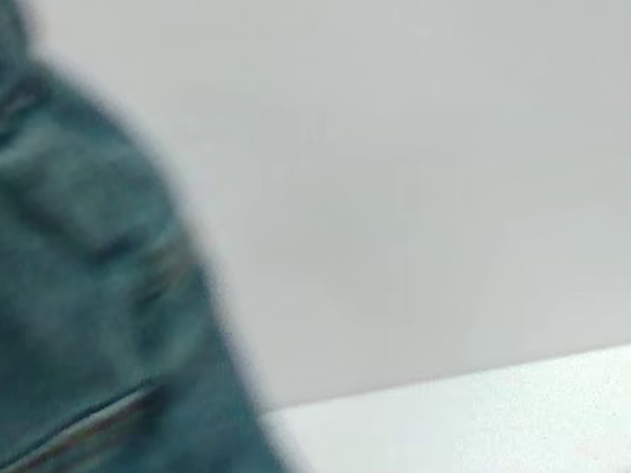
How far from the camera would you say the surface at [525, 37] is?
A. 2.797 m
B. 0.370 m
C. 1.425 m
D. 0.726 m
B
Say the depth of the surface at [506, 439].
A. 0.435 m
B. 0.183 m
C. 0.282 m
A
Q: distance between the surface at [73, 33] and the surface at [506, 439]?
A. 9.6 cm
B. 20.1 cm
B
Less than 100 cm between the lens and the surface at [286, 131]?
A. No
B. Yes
B
